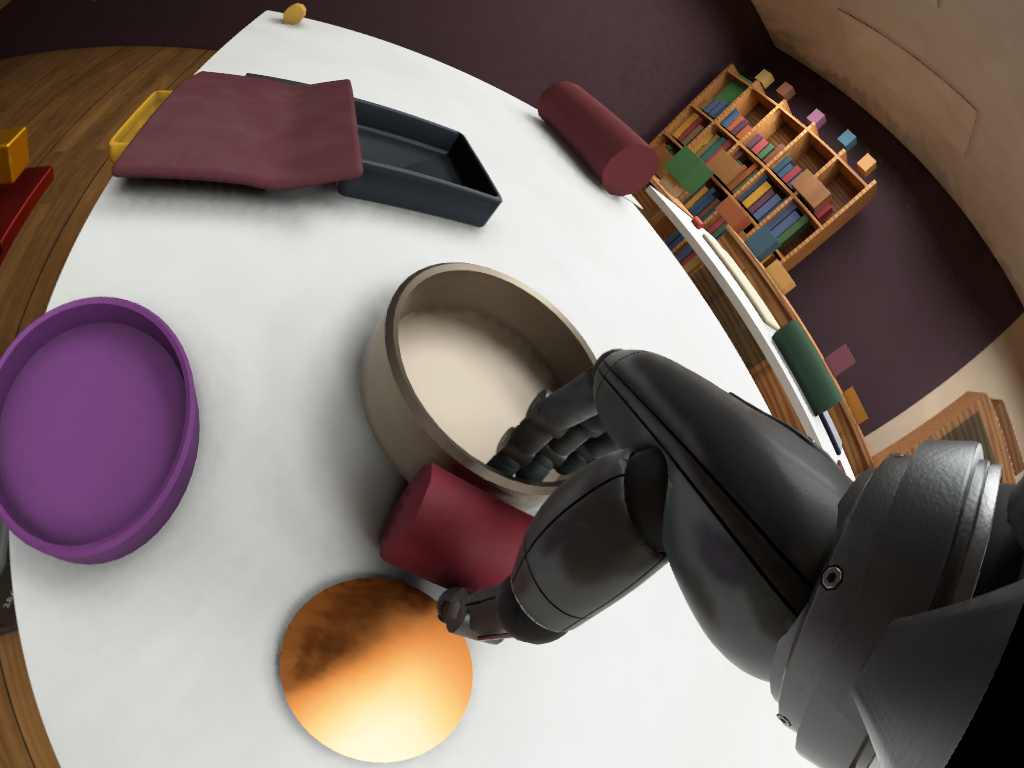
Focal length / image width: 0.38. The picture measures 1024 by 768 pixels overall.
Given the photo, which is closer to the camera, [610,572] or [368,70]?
[610,572]

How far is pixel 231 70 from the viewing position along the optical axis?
0.324 metres

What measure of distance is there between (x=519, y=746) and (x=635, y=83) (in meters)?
4.768

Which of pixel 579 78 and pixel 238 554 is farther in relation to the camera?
pixel 579 78

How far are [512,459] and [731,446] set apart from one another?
0.147 meters

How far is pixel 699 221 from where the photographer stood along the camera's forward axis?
6.069ft

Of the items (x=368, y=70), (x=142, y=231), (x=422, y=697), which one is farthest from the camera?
(x=368, y=70)

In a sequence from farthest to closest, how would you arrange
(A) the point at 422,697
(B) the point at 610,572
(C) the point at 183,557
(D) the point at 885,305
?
(D) the point at 885,305 > (A) the point at 422,697 > (C) the point at 183,557 > (B) the point at 610,572

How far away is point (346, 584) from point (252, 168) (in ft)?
0.986

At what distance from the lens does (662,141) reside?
371.1 cm

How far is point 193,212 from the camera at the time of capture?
0.208 meters

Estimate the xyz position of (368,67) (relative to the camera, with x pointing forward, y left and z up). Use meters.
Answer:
(0.577, 0.299, 0.660)

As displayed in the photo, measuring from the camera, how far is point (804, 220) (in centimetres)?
262.2

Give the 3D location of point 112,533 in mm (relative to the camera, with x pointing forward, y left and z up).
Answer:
(98, 182, -68)

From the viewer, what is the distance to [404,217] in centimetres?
35.3

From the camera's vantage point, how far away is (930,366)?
2072 millimetres

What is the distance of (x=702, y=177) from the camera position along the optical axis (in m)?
2.795

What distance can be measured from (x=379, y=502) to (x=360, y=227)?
0.241m

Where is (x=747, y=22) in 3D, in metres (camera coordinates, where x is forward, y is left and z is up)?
(2.407, -2.683, 4.119)

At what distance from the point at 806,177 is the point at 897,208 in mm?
1157

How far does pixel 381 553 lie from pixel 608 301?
0.448 meters

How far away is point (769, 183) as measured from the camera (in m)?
2.919
